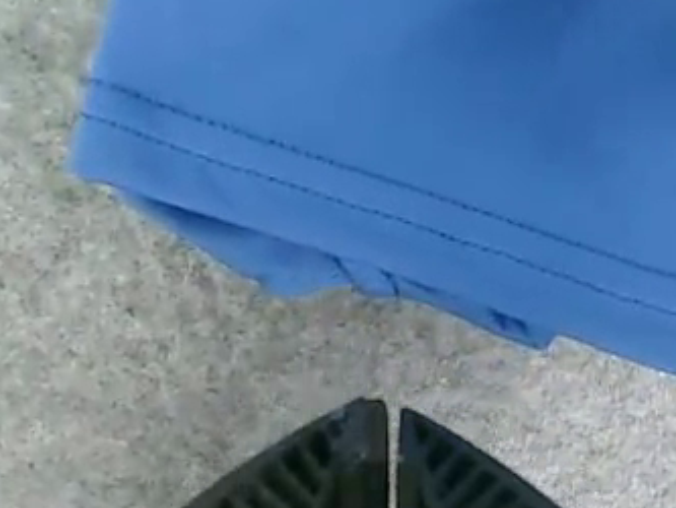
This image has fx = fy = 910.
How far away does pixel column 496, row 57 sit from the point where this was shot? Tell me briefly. Roughly 0.174 m.
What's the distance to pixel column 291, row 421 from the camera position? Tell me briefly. Looks like 0.255 m.
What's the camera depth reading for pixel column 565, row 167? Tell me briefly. Depth: 0.174 m.
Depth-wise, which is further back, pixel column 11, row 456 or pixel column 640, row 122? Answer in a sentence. The more distant is pixel column 11, row 456.
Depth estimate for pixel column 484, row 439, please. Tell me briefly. Roughly 0.254 m.
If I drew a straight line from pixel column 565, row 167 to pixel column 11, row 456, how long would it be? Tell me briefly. Estimated: 0.173 m.
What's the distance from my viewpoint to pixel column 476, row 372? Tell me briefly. Looks like 0.250 m.
